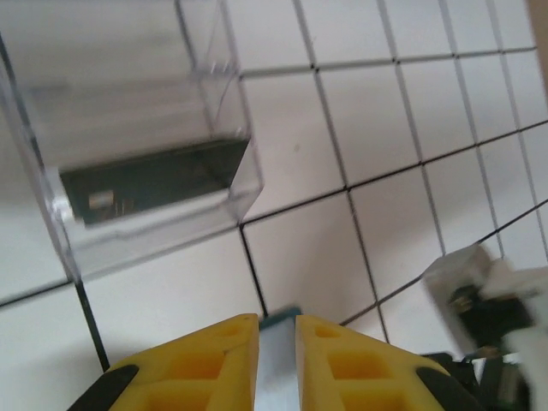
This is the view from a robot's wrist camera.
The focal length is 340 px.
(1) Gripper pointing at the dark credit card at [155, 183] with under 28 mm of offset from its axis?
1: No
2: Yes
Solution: 1
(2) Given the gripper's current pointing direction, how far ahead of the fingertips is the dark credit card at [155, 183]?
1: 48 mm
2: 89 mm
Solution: 2
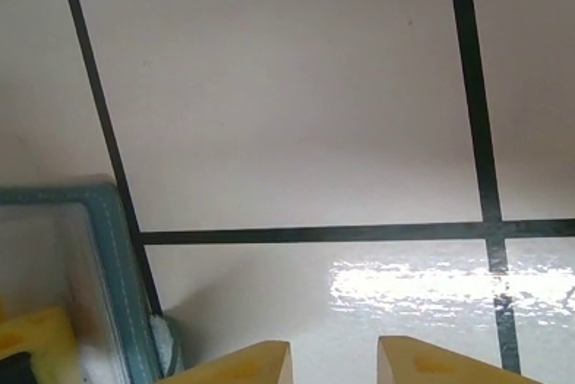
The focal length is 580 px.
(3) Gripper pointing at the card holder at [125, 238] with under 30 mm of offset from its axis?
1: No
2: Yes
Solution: 1
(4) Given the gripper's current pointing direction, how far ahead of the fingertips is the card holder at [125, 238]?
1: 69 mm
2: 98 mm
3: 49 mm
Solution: 1
